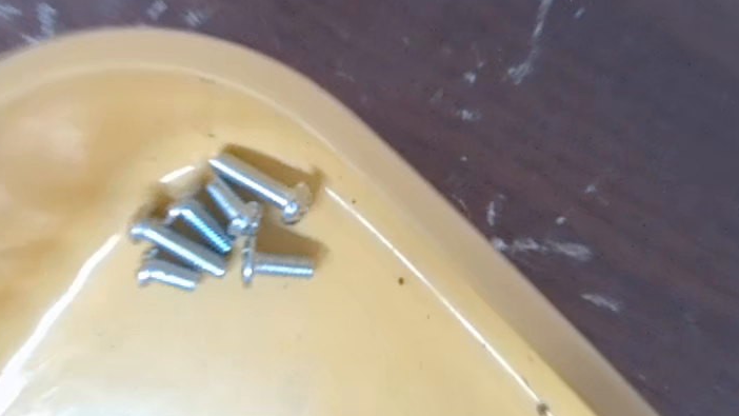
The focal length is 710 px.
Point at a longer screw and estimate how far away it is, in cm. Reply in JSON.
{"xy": [156, 235], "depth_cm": 16.2}
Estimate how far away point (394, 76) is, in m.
0.159
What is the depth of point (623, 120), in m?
0.155
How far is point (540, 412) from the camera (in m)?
0.157
